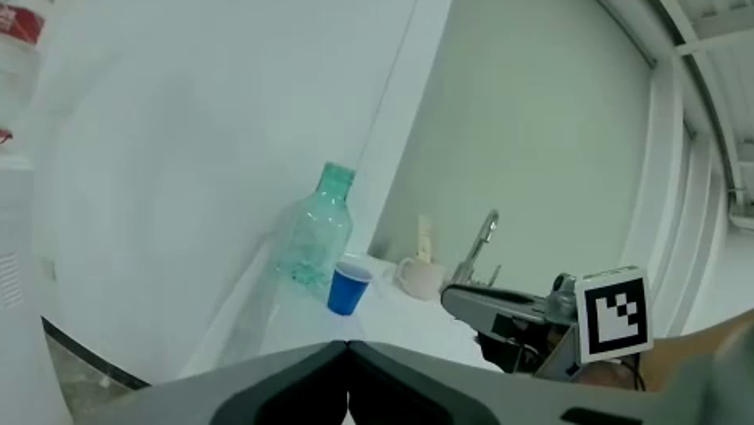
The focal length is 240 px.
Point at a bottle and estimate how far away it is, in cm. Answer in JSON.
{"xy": [320, 228], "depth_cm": 45.0}
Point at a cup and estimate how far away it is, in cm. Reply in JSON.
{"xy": [349, 283], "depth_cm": 38.8}
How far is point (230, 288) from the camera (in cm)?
61.7
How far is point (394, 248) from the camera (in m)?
0.795
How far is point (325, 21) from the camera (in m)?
0.518
